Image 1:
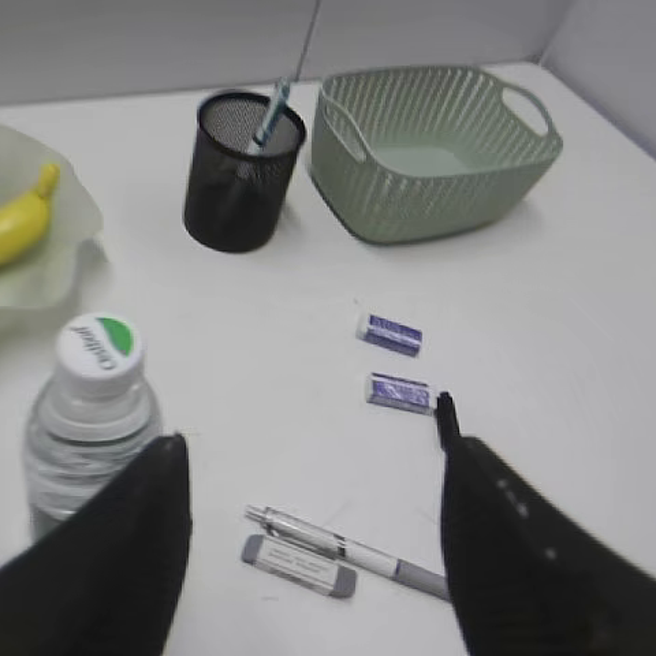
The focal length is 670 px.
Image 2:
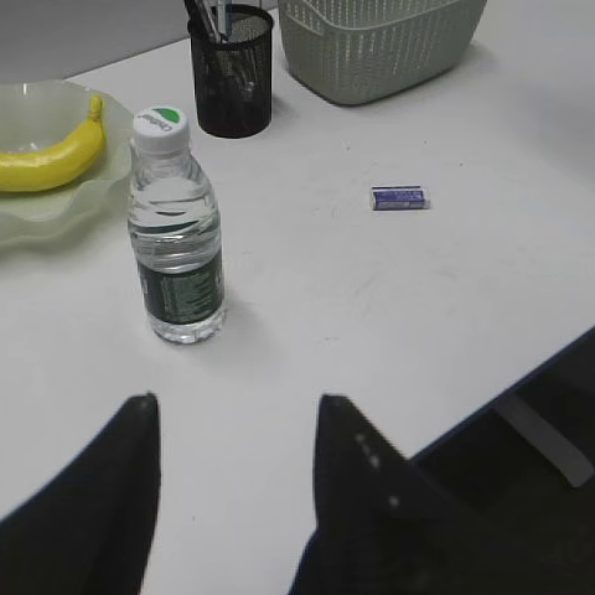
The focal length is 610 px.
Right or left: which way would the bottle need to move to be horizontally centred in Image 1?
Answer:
right
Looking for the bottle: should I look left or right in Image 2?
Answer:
left
